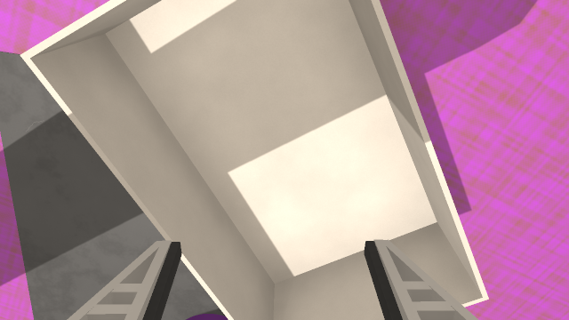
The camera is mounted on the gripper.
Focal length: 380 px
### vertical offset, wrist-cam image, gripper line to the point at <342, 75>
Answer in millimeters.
up: 8 mm

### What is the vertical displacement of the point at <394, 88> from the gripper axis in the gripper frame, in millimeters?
up: 12 mm

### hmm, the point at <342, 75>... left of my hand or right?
right

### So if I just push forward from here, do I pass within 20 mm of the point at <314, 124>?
no

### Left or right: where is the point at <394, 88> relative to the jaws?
right

